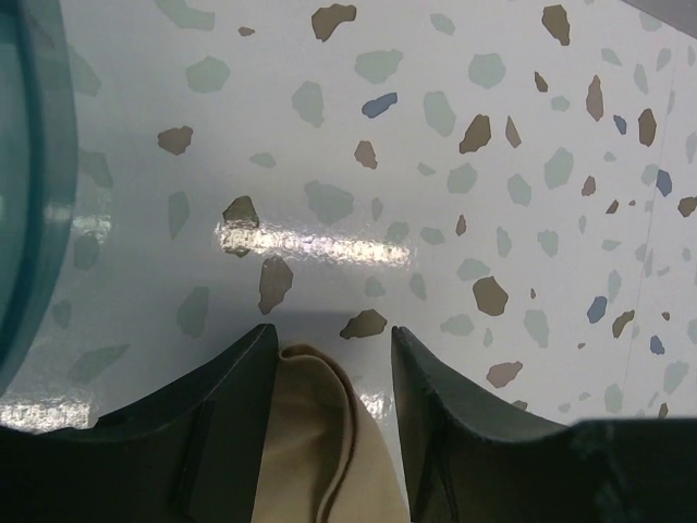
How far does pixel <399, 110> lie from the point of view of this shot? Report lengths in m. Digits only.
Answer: 0.166
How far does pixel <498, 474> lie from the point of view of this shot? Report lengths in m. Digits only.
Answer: 0.048
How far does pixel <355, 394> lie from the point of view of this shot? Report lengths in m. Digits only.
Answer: 0.162
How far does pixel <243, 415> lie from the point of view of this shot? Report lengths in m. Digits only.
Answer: 0.103
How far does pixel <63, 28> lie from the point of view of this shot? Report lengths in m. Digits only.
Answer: 0.122
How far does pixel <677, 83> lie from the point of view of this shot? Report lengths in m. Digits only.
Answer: 0.228
